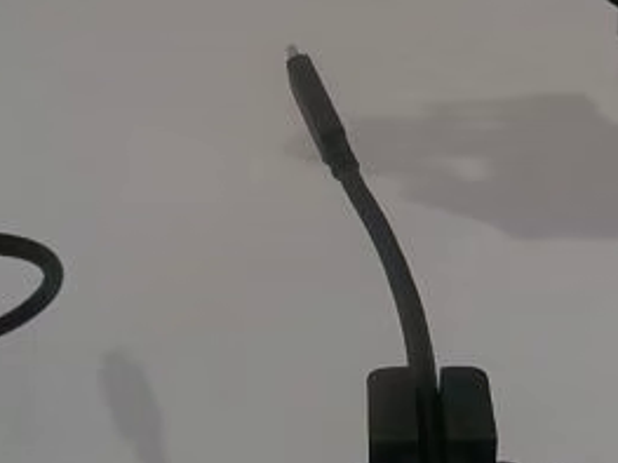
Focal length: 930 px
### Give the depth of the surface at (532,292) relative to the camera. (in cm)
35.0 centimeters.

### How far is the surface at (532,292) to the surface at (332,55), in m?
It comes to 0.215 meters.

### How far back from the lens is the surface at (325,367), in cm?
Maybe 33.4 centimeters.

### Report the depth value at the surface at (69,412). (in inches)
About 13.2 inches from the camera.

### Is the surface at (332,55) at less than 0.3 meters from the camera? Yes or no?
no

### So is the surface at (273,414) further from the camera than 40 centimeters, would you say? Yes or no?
no

